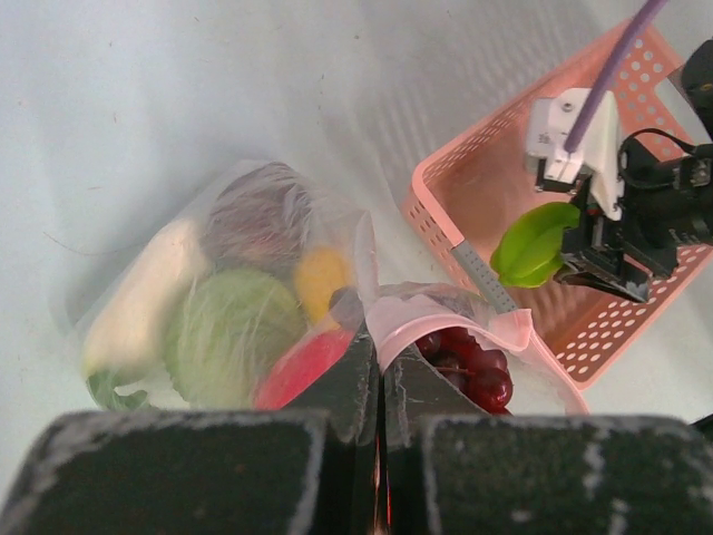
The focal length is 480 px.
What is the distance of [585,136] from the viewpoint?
0.850 ft

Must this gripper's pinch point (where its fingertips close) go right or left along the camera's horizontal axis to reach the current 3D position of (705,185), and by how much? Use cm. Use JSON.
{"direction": "right", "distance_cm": 19.2}

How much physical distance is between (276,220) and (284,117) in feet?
0.332

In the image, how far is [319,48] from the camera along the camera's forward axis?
1.496 feet

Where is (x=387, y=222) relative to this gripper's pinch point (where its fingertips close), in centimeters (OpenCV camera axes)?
(1.9, -6.0, 28.4)

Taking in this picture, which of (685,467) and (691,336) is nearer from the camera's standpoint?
(685,467)

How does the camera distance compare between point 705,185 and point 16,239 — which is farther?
point 16,239

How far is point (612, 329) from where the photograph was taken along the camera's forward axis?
1.259 ft

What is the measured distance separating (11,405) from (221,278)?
172 mm

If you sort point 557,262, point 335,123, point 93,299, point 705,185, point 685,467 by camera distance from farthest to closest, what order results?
point 335,123 → point 93,299 → point 557,262 → point 705,185 → point 685,467

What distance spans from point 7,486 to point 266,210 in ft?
0.879

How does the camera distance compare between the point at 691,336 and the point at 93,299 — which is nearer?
the point at 93,299

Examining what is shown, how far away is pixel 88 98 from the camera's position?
0.412m

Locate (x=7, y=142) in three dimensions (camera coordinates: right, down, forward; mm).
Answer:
(-274, -99, 395)

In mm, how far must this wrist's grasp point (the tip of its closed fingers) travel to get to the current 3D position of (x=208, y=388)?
227

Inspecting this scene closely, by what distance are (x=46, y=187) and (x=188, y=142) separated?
0.373ft

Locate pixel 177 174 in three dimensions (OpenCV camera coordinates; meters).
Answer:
(-0.149, -0.078, 0.411)

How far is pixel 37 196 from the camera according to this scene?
0.390m

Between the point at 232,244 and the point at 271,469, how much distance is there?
369mm

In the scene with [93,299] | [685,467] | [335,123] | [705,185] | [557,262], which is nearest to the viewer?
[685,467]

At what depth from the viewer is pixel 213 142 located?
42.2cm

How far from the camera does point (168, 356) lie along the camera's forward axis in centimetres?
35.2

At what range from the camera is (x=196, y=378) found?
34.2cm

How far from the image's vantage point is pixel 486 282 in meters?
0.348

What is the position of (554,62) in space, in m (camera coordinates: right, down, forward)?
(0.213, -0.220, 0.499)

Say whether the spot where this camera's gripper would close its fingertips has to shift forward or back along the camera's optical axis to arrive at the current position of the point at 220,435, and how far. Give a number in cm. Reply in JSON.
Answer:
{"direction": "back", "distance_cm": 11.5}

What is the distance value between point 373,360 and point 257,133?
0.362 m
